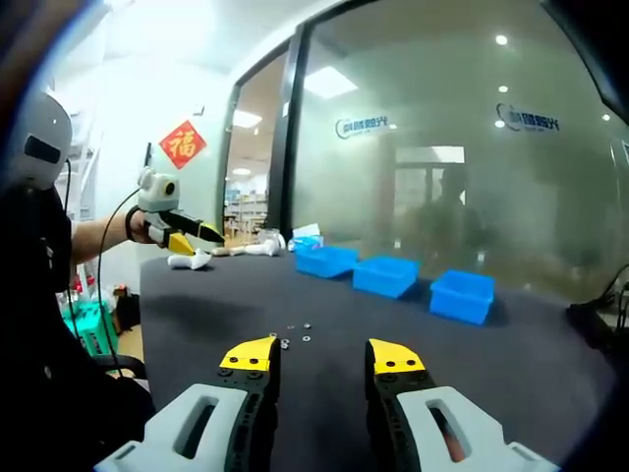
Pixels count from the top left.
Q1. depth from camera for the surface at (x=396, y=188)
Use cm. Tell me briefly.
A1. The z-distance from the camera to the surface at (x=396, y=188) is 66.3 cm.

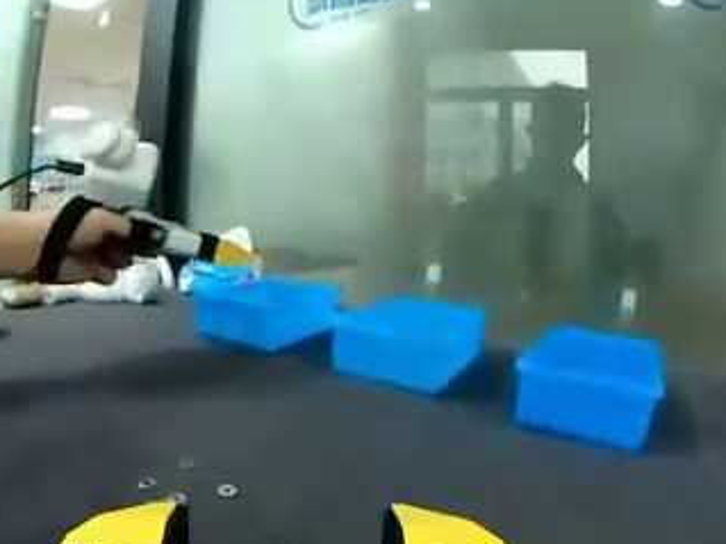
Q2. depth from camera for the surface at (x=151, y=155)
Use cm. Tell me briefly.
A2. The z-distance from the camera to the surface at (x=151, y=155) is 40.4 cm.

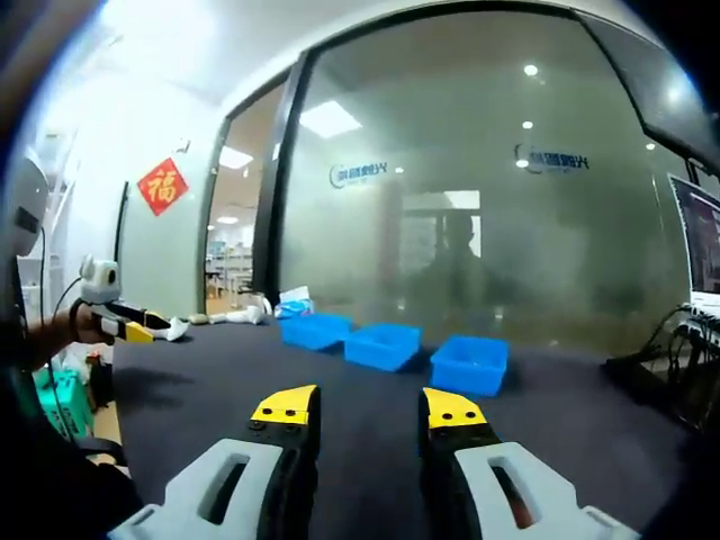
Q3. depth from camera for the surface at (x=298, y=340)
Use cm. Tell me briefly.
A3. The z-distance from the camera to the surface at (x=298, y=340) is 51.6 cm.

